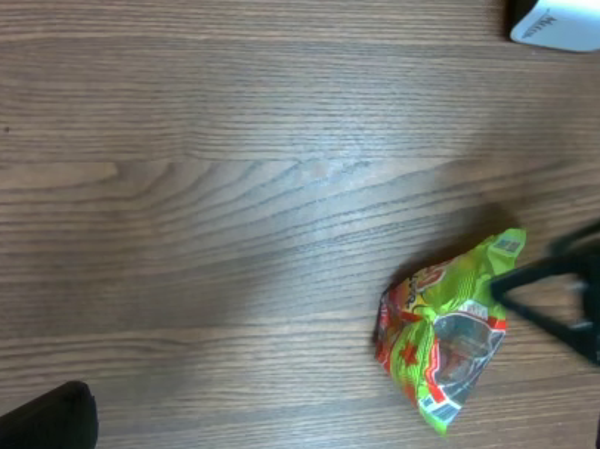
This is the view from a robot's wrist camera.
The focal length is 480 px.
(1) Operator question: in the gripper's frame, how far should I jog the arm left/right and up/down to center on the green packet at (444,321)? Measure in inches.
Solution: To center the green packet at (444,321) on the tool axis, the gripper moves 2.8 in right and 5.0 in down.
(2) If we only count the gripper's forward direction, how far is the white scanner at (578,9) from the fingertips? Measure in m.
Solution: Along where the gripper points, the separation between its tips and the white scanner at (578,9) is 0.314 m.
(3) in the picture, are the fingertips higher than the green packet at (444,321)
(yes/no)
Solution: No.
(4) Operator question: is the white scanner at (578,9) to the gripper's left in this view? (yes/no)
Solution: No.
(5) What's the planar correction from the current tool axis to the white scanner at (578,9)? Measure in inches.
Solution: The sideways and vertical offset from the gripper's axis to the white scanner at (578,9) is 6.8 in right and 2.8 in up.
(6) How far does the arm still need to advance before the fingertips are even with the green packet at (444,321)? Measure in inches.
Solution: The forward offset of the green packet at (444,321) from the gripper's fingertips along the approach axis is 8.2 in.
